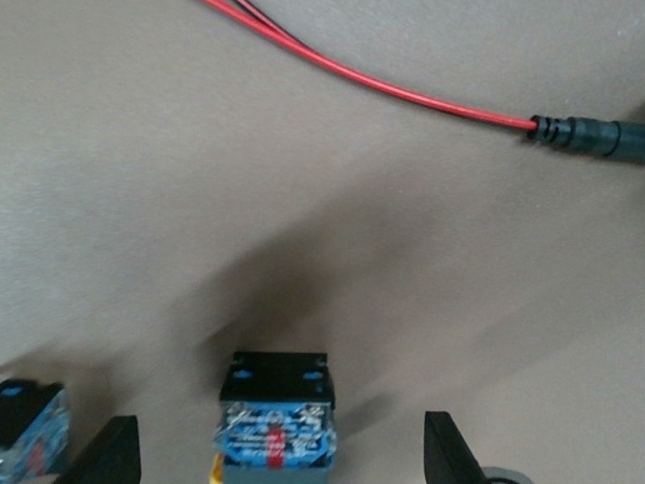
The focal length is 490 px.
Prompt: How far is the spot at pixel column 193, row 186 from me, looking through this camera?
Response: 6 inches

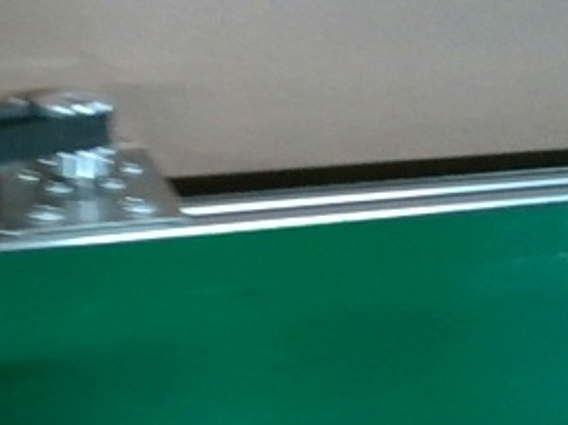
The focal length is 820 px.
Prompt: How far is the spot at pixel column 26, row 319 from me, looking through this camera?
Response: 8 inches

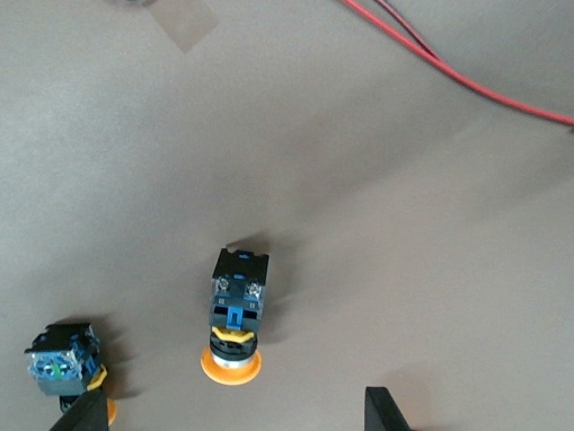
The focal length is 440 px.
Prompt: How far is the spot at pixel column 451, row 7 from me, looking through this camera?
Response: 8 inches

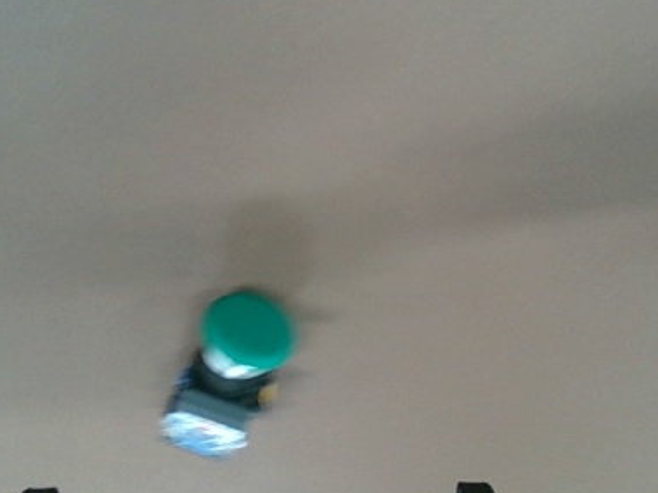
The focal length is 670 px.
Prompt: How far is the spot at pixel column 19, row 383 from me, looking through this camera?
Response: 13 inches

